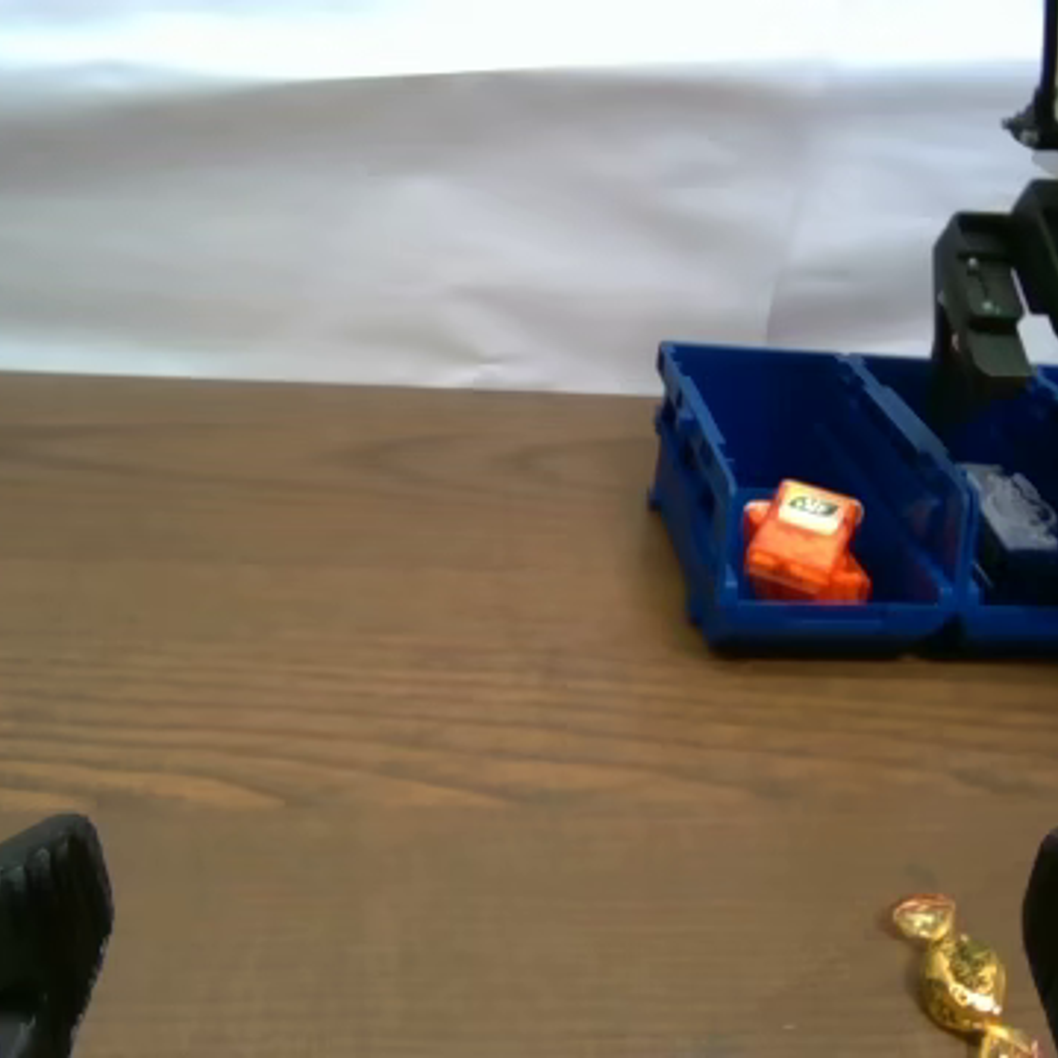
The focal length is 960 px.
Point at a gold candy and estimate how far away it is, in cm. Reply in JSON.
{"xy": [962, 968], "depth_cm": 27.3}
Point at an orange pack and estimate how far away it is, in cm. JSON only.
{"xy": [797, 527], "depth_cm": 40.7}
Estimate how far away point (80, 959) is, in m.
0.10
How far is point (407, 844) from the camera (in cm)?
30.7
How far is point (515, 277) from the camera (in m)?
0.59
